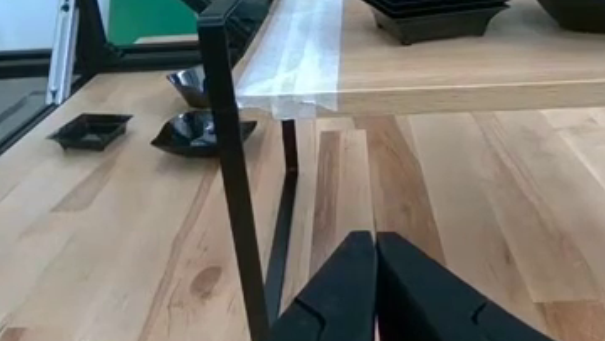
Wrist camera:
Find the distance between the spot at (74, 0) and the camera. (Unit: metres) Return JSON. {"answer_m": 0.710}
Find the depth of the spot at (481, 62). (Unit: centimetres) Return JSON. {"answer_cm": 24.0}
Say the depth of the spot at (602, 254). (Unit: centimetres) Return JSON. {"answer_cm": 34.5}
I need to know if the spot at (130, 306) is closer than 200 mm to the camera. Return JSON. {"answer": false}
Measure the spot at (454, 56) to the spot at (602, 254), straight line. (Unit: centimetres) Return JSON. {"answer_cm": 18.9}
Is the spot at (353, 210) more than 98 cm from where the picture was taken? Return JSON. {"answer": false}
